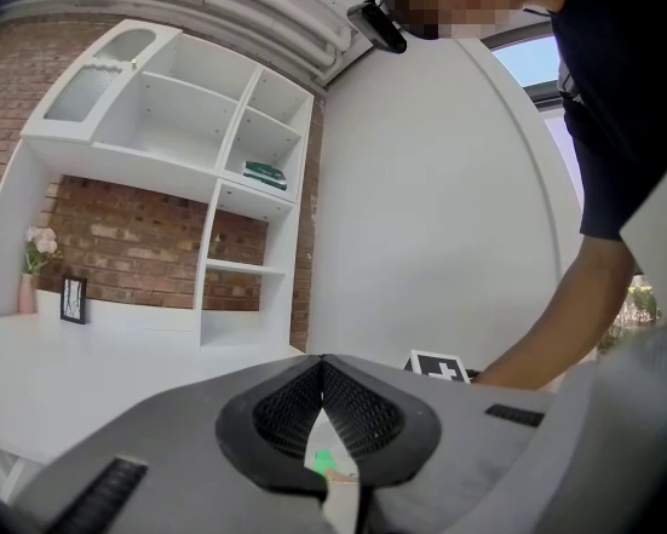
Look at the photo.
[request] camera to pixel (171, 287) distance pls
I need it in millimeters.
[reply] 595
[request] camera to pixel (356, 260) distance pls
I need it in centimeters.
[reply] 86.0
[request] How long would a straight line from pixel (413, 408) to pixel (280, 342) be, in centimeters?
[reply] 64.1
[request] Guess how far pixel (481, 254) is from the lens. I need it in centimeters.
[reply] 49.7
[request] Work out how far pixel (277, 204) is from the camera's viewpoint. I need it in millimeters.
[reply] 631
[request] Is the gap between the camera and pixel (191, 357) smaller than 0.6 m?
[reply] yes
